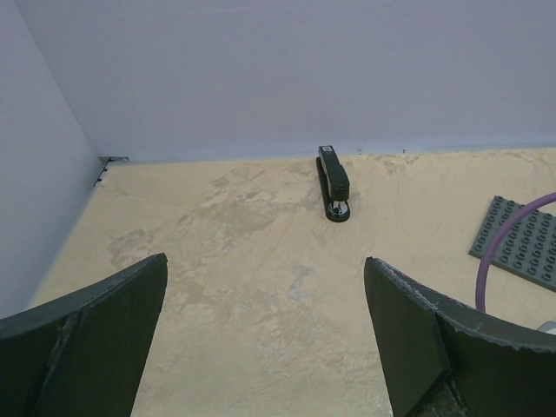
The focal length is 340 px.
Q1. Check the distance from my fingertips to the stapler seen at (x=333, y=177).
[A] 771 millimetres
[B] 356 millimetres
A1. [B] 356 millimetres

